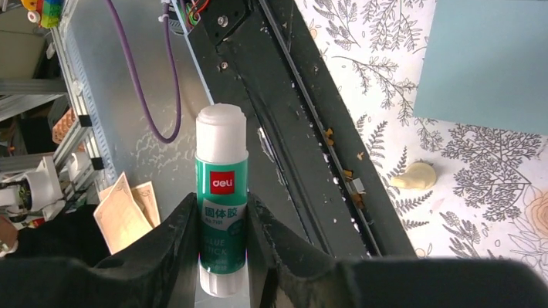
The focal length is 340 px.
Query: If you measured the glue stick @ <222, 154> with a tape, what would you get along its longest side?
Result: 0.077 m
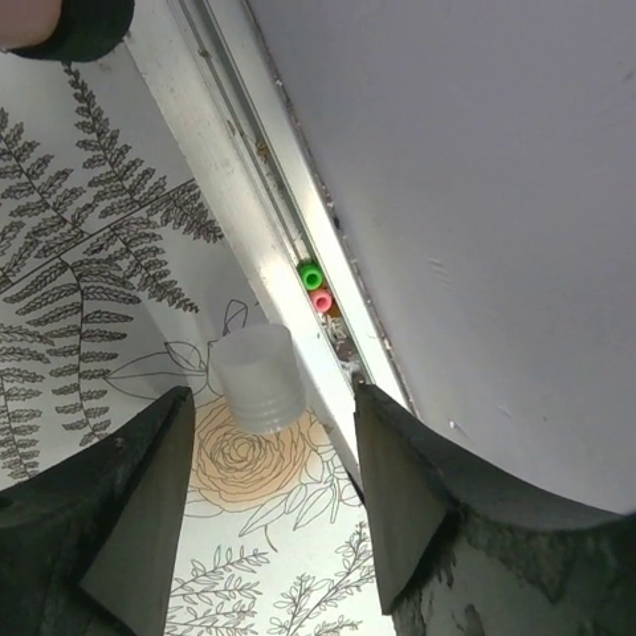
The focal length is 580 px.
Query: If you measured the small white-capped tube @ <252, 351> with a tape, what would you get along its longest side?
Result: 0.027 m
